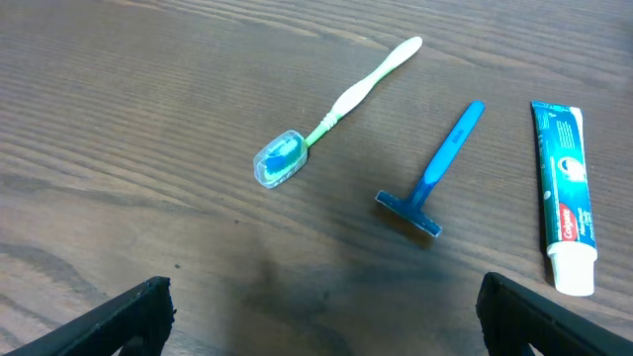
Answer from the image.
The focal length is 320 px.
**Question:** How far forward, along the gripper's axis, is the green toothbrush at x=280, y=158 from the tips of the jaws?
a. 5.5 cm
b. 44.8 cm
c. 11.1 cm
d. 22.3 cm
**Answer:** c

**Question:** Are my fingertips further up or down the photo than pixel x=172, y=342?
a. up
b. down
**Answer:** a

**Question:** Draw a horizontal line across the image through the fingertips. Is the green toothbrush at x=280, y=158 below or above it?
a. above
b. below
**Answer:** a

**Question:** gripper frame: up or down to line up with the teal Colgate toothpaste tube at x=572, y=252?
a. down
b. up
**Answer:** a

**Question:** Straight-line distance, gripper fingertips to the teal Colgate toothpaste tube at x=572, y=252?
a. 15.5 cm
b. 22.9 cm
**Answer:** a

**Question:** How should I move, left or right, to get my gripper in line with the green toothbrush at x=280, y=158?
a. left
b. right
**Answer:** a

